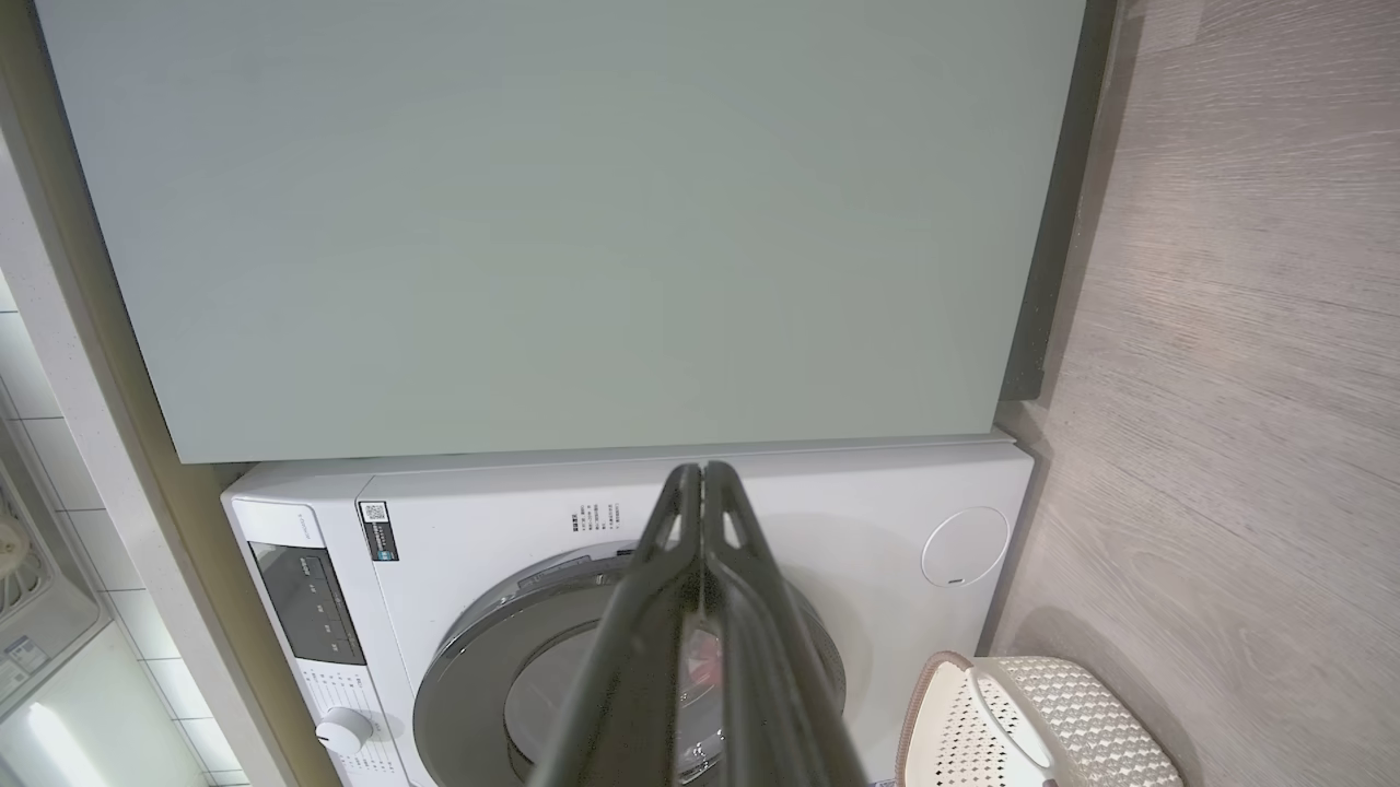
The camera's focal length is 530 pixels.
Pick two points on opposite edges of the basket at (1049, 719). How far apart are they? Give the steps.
Actual size ~ 24.4 cm
Edges: (906, 719), (1135, 719)
Apparent size = 1135 - 906 = 229 px
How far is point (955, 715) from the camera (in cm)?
65.9
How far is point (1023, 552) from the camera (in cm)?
67.7
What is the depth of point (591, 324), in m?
0.487
